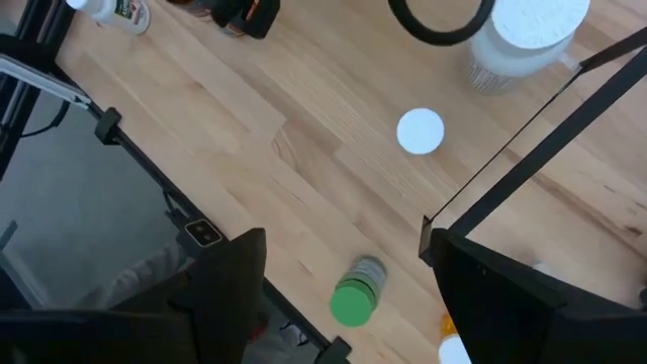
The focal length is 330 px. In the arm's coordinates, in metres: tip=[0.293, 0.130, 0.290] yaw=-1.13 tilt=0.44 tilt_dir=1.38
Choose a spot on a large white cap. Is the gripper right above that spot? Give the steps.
Large white cap: at (421, 127)
Where the gripper would land: (420, 176)
Offset right in the image ≈ 0.006 m
Offset up in the image ≈ 0.051 m
Image right, in the arm's axes = (cos(yaw), sin(yaw)) = (cos(-1.13), sin(-1.13)) = (0.427, -0.904)
Image up, in the arm's axes = (-sin(yaw), cos(yaw)) = (0.904, 0.427)
Move = offset right * image right + offset up * image up = 0.006 * (0.427, -0.904) + 0.051 * (0.904, 0.427) = (0.049, 0.016) m
Goal = tip + move = (0.293, 0.130) + (0.049, 0.016) = (0.342, 0.146) m
Length of the move = sqrt(0.049^2 + 0.016^2) = 0.052 m
Lined up (within 0.02 m)? 0.052 >= 0.02, so no
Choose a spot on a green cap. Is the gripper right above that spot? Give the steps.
Green cap: at (354, 303)
Where the gripper would land: (420, 176)
Offset right in the image ≈ -0.054 m
Offset up in the image ≈ -0.125 m
Image right, in the arm's axes = (cos(yaw), sin(yaw)) = (cos(-1.13), sin(-1.13)) = (0.427, -0.904)
Image up, in the arm's axes = (-sin(yaw), cos(yaw)) = (0.904, 0.427)
Move = offset right * image right + offset up * image up = -0.054 * (0.427, -0.904) + (-0.125) * (0.904, 0.427) = (-0.136, -0.005) m
Goal = tip + move = (0.293, 0.130) + (-0.136, -0.005) = (0.157, 0.125) m
Length of the move = sqrt((-0.136)^2 + (-0.005)^2) = 0.136 m
Lined up (within 0.02 m)? 0.136 >= 0.02, so no
